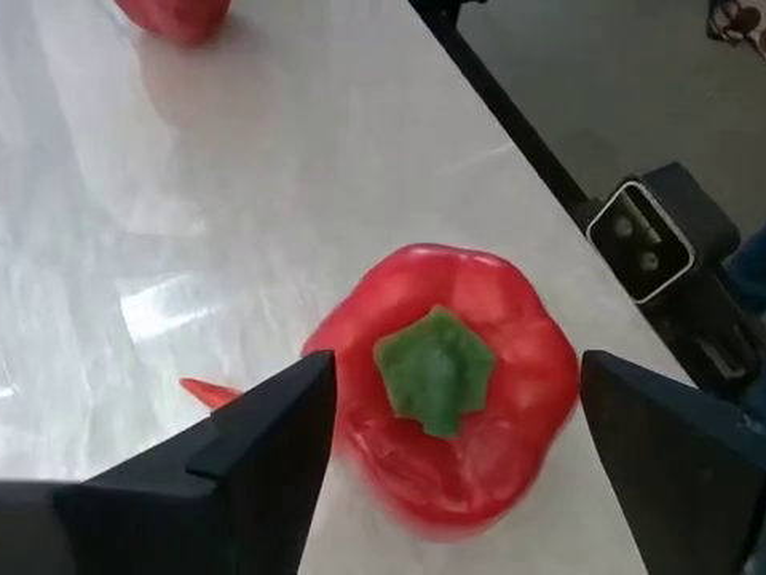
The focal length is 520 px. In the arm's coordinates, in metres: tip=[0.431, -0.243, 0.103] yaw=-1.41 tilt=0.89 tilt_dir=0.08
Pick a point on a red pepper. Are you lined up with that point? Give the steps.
Red pepper: pixel (444, 302)
Going straight down, the gripper lands at: (449, 407)
Offset right in the picture ≈ -0.002 m
Offset up in the picture ≈ 0.027 m
Picture right, in the arm's axes = (cos(yaw), sin(yaw)) = (cos(-1.41), sin(-1.41)) = (0.160, -0.987)
Picture up, in the arm's axes = (-sin(yaw), cos(yaw)) = (0.987, 0.160)
Move = offset right × picture right + offset up × picture up = -0.002 × (0.160, -0.987) + 0.027 × (0.987, 0.160) = (0.026, 0.006) m
New position = tip + move = (0.431, -0.243) + (0.026, 0.006) = (0.457, -0.237) m
Distance to move = √(0.026² + 0.006²) = 0.027 m
Lined up (within 0.02 m)? 0.027 ≥ 0.02, so no
